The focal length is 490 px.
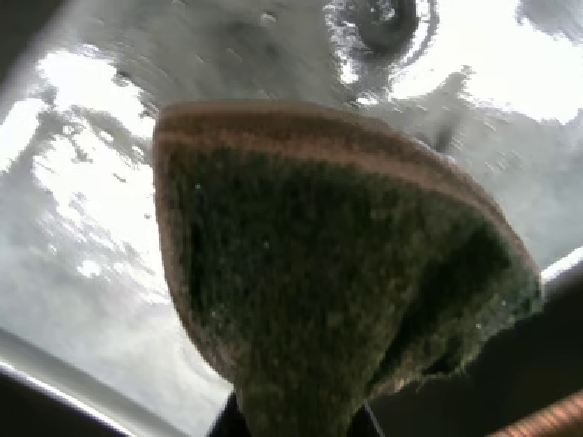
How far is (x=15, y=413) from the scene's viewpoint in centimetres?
19.1

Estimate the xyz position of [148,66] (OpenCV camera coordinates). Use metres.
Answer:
(-0.037, -0.039, 0.125)

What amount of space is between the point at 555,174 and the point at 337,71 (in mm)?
73

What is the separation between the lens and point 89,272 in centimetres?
16.5

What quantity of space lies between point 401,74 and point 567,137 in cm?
5.2

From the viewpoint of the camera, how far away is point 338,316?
66 millimetres

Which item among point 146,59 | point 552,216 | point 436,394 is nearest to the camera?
point 146,59

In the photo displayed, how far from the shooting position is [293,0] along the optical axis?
11.6 cm

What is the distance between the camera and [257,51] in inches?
4.83

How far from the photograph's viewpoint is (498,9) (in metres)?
0.12

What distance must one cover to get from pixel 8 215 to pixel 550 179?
166mm

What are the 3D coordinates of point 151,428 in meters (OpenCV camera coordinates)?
(-0.062, 0.092, 0.217)

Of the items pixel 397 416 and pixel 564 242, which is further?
pixel 397 416

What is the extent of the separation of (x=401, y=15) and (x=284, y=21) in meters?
0.03

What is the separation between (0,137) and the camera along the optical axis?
13.5cm

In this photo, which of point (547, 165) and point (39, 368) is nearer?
point (547, 165)

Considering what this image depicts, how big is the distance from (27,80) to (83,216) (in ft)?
0.14

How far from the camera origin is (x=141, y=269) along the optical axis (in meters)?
0.16

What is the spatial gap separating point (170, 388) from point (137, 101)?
0.12 m

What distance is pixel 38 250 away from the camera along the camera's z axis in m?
0.16

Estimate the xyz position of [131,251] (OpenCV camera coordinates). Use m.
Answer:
(-0.052, 0.011, 0.159)

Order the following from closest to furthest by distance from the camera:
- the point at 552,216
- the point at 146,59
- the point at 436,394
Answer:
the point at 146,59 < the point at 552,216 < the point at 436,394

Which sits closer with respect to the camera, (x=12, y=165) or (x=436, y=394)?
(x=12, y=165)
